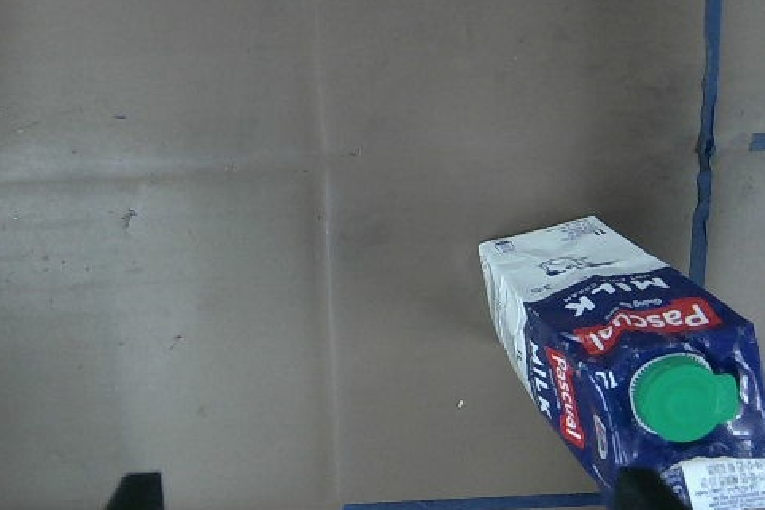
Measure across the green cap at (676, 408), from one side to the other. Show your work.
Real size ≈ 3.2 cm
Edges: (662, 435), (703, 361)
Size in the image = √((703 - 662)² + (435 - 361)²) = 85 px
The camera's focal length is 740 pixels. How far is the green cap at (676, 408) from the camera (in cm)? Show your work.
Depth = focal length × real size / size in the image = 740 × 3.2 / 85 = 27.9 cm
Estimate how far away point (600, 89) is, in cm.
44.4
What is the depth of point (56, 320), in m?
0.47
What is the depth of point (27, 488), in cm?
49.3
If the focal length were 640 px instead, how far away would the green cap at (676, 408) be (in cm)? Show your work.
Depth = focal length × real size / size in the image = 640 × 3.2 / 85 = 24.1 cm
